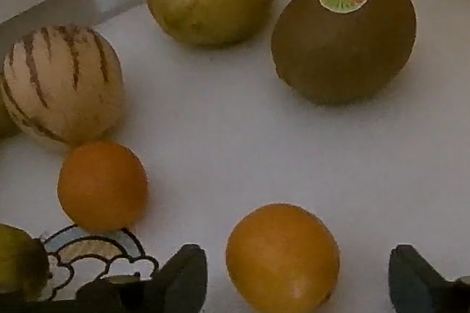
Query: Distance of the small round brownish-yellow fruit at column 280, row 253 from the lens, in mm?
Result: Somewhere near 151 millimetres.
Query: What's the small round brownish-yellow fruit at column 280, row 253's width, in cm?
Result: About 3 centimetres across.
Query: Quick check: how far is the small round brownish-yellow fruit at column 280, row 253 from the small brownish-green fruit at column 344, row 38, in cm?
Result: Just about 9 centimetres.
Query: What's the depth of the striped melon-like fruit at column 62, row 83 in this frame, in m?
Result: That's 0.19 metres.
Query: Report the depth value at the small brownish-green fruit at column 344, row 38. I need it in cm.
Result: Roughly 20 centimetres.
